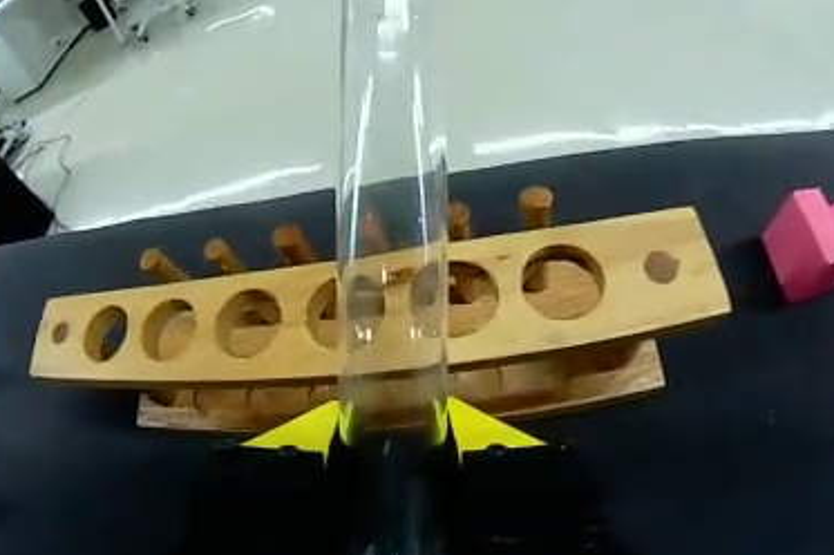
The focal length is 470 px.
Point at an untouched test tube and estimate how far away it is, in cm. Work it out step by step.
Location: (403, 90)
Edges: (340, 364), (446, 364)
Size in the image = 446 - 340 = 106 px
Actual size: about 2.5 cm
Depth = focal length * actual size / size in the image = 470 * 2.5 / 106 = 11.1 cm
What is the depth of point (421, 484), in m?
0.094
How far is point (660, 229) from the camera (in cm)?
12.0
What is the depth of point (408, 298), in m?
0.107
